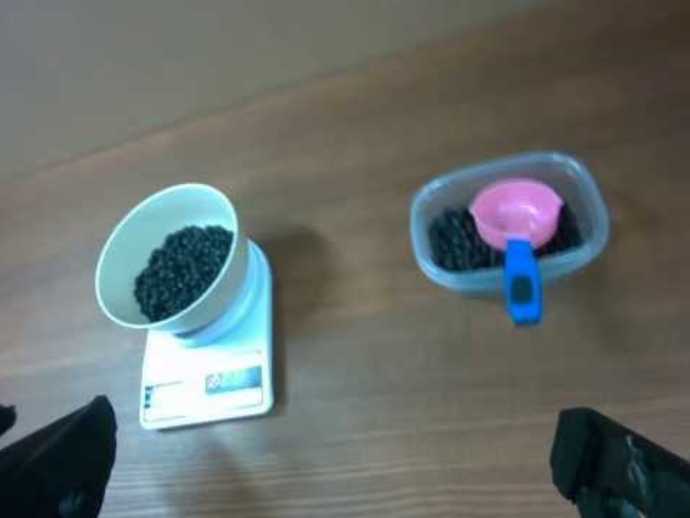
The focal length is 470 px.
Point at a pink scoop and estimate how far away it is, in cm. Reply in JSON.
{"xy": [516, 203], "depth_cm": 43.7}
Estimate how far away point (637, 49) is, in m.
0.537
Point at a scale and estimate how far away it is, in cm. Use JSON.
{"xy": [207, 366], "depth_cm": 49.0}
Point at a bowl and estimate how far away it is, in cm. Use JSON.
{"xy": [191, 203], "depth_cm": 52.9}
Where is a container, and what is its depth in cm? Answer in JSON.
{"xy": [552, 167], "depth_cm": 42.4}
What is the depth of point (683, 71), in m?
0.504
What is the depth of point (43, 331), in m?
0.623
